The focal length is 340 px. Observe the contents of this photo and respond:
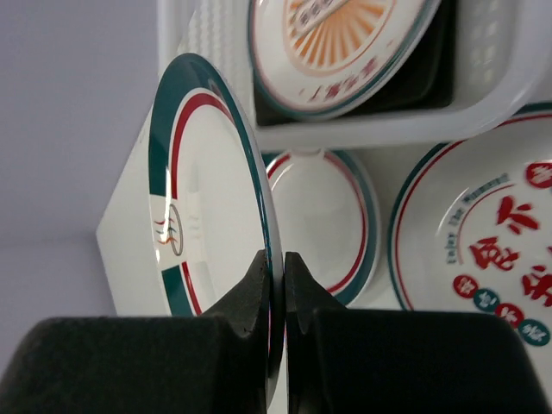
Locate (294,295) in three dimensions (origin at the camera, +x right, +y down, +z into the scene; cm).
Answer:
(0.4, 2.4, 9.5)

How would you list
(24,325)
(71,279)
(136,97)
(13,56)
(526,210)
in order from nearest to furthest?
1. (526,210)
2. (13,56)
3. (136,97)
4. (24,325)
5. (71,279)

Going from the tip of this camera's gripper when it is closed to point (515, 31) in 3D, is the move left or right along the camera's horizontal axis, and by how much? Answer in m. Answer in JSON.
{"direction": "right", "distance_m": 0.103}

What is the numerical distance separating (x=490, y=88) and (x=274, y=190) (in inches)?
10.50

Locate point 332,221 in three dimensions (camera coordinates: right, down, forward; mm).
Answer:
(52, 12, 341)

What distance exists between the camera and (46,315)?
806mm

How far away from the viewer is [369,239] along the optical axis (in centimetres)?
30.5

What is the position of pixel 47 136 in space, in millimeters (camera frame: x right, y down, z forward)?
(-410, -127, 589)

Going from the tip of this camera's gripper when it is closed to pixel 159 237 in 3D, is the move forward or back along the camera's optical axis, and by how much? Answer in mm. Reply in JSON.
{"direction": "forward", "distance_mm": 129}

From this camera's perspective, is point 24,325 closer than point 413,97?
No

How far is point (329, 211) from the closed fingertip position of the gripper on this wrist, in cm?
20.2

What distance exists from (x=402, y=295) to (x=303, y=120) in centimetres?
16.6

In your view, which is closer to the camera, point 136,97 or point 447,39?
point 447,39

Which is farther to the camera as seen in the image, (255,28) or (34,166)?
(34,166)

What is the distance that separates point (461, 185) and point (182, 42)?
0.320 m

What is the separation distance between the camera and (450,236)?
0.854 feet

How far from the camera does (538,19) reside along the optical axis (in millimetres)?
138

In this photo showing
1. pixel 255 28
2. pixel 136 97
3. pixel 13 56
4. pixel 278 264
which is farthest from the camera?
pixel 136 97

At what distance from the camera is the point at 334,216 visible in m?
0.338

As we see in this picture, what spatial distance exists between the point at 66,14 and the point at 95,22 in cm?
3.3

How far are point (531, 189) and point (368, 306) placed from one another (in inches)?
6.54

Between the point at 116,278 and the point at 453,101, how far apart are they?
0.843 metres

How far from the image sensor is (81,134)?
61.3 centimetres

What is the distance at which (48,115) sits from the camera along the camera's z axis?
1.813 feet

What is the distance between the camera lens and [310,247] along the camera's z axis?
36.5 centimetres

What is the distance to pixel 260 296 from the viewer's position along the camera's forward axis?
9.5 centimetres

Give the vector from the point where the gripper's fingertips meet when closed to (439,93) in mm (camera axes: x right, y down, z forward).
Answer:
(111, -102, 82)
